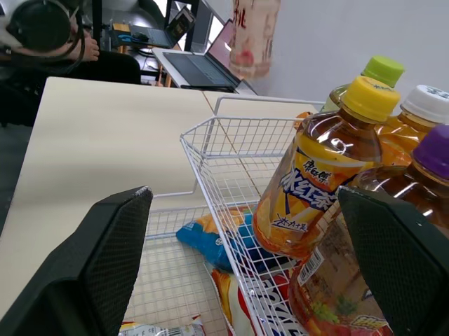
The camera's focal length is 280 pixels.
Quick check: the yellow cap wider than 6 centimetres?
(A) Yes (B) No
B

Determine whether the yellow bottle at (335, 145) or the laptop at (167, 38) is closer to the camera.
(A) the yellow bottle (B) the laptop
A

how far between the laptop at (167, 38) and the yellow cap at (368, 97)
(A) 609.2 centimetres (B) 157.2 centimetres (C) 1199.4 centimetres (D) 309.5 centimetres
B

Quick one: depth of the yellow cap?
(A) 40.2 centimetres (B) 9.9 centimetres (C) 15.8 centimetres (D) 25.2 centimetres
C

